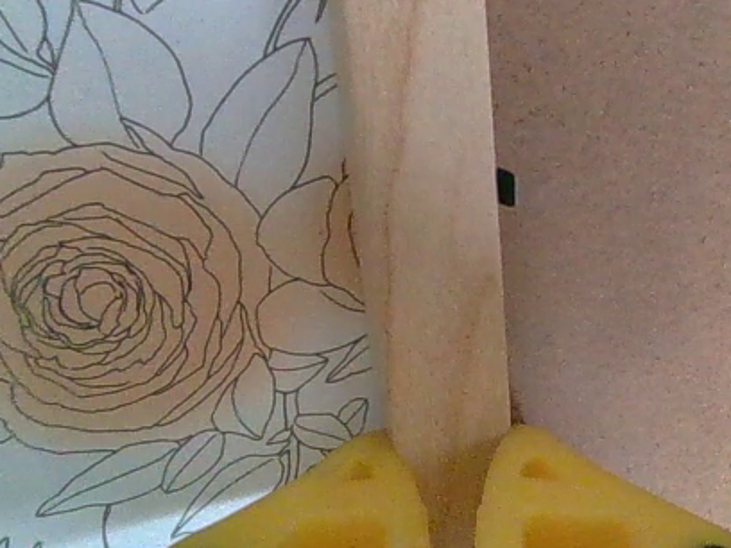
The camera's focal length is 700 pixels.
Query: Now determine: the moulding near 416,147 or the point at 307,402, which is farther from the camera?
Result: the point at 307,402
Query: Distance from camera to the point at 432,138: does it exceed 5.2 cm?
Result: yes
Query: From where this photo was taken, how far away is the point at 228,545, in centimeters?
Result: 6.9 cm
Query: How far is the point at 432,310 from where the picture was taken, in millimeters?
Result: 80 mm
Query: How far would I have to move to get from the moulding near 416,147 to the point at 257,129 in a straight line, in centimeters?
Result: 2.2 cm
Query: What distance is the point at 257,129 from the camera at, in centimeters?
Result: 8.6 cm
